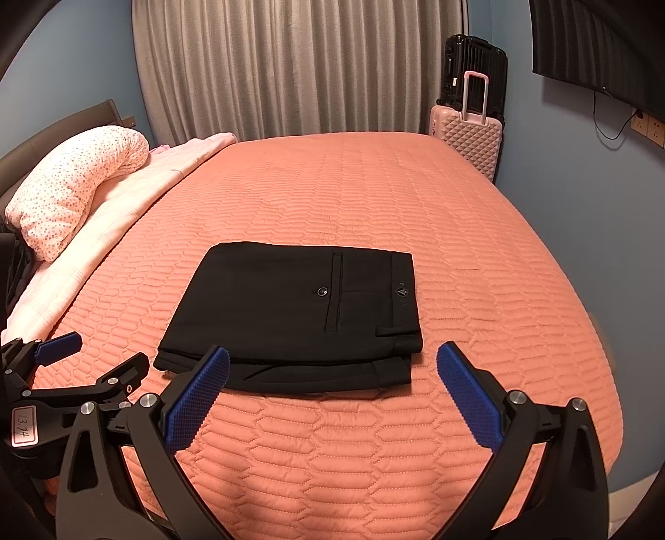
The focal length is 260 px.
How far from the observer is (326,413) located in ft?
0.827

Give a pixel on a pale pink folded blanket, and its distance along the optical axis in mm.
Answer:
(125,195), 690 mm

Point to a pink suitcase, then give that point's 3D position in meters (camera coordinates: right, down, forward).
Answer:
(470, 137), at (0.773, -0.743, 1.141)

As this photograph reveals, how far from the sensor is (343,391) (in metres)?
0.257

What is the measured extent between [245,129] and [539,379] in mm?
1968

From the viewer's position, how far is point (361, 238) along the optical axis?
19.06 inches

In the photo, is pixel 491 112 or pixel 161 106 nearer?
pixel 491 112

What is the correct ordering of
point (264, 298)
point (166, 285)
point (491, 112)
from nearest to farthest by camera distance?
point (264, 298), point (166, 285), point (491, 112)

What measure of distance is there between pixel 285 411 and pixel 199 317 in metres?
0.178

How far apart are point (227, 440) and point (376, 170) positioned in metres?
0.768

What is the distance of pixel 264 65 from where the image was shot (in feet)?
4.059

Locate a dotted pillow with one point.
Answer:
[75,183]

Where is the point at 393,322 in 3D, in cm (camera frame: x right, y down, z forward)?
(7.6, 6.4, 30.5)

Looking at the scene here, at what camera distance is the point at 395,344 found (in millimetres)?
277

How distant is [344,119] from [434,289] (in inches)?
58.61

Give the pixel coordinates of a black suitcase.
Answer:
[474,67]

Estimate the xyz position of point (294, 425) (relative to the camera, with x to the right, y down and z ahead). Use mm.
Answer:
(-41, 169, 240)

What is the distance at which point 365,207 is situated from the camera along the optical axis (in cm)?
57.0

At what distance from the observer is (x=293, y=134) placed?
60.41 inches

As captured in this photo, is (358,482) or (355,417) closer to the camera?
(358,482)

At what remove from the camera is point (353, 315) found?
32.2 centimetres
